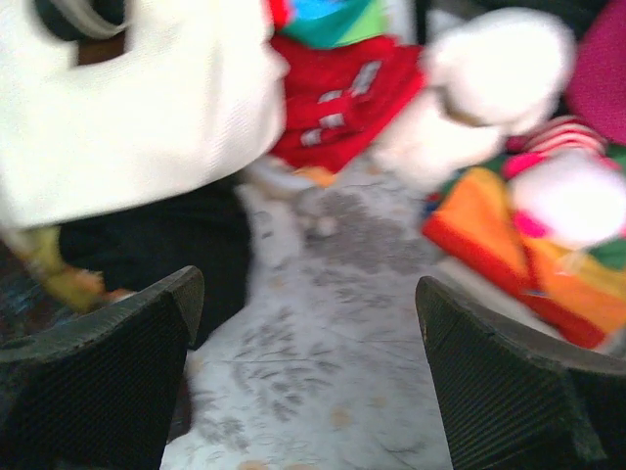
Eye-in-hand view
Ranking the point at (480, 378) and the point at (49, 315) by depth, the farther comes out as the point at (49, 315).
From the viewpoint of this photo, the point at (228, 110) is 0.293 m away.
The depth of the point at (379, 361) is 0.369 m.
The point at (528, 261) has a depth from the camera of 0.400 m.
